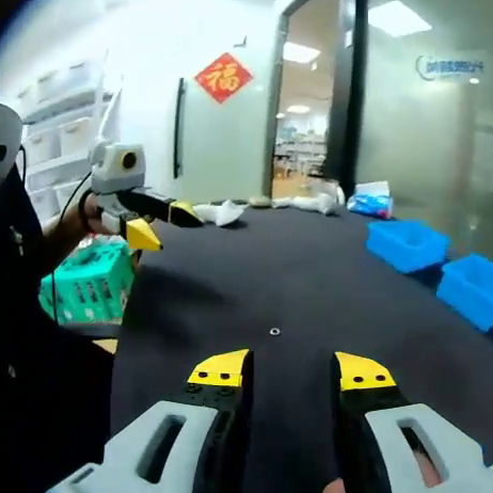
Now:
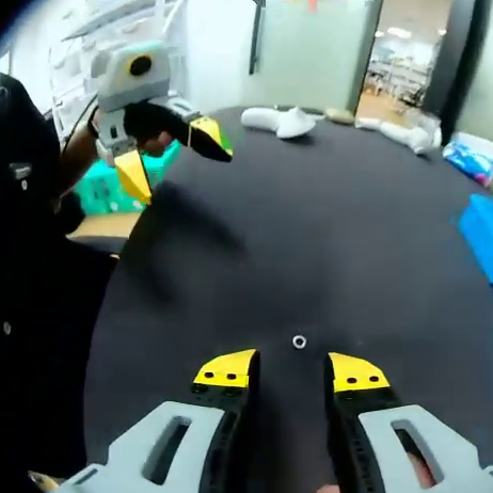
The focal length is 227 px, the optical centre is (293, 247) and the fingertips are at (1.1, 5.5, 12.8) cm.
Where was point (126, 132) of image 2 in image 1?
[126, 208]
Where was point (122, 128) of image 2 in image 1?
[121, 205]
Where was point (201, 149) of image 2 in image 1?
[180, 223]
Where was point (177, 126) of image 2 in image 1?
[159, 207]
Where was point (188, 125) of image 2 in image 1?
[168, 205]
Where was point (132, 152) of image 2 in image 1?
[137, 219]
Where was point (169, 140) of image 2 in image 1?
[151, 220]
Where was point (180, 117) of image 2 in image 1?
[160, 201]
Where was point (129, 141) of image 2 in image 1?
[132, 213]
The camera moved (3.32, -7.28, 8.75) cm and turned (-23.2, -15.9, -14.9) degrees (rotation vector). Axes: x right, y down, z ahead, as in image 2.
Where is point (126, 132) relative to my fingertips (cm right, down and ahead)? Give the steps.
Match in image 1: (126, 208)
Lens distortion: too large to triangulate
Estimated depth ≈ 15.2 cm
Right of the camera ≈ -16.1 cm
Down from the camera ≈ -11.0 cm
From the fingertips = (right, down, depth) - fingertips = (-16.1, -11.0, 15.2) - (1.1, 5.5, 12.8) = (-17.2, -16.5, 2.4) cm
Between the fingers? no
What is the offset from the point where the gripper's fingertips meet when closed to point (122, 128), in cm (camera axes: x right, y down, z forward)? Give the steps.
Match in image 1: (121, 205)
Lens distortion: too large to triangulate
Estimated depth ≈ 14.5 cm
Right of the camera ≈ -16.2 cm
Down from the camera ≈ -11.2 cm
From the fingertips = (right, down, depth) - fingertips = (-16.2, -11.2, 14.5) - (1.1, 5.5, 12.8) = (-17.3, -16.7, 1.7) cm
Between the fingers? no
